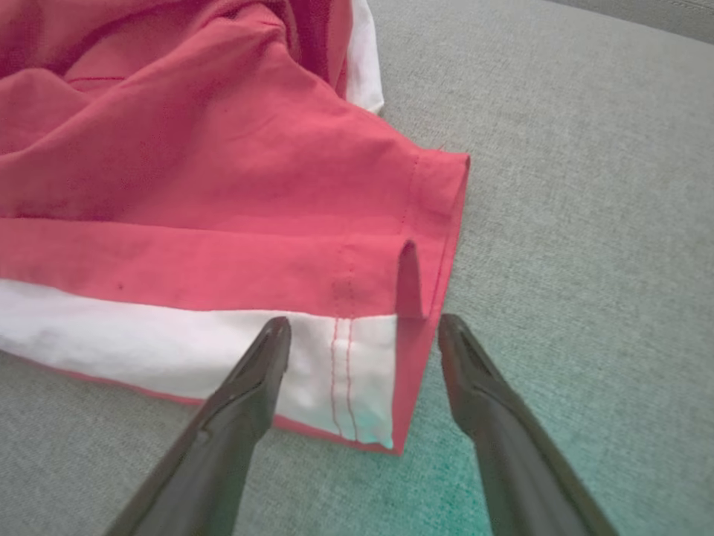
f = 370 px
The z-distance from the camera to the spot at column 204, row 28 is 14 centimetres.
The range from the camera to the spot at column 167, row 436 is 12 centimetres.
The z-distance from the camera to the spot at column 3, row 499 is 12 centimetres.
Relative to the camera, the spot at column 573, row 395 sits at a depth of 12 centimetres.
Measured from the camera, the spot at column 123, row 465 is 12 centimetres away.
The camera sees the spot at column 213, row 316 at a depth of 12 centimetres.
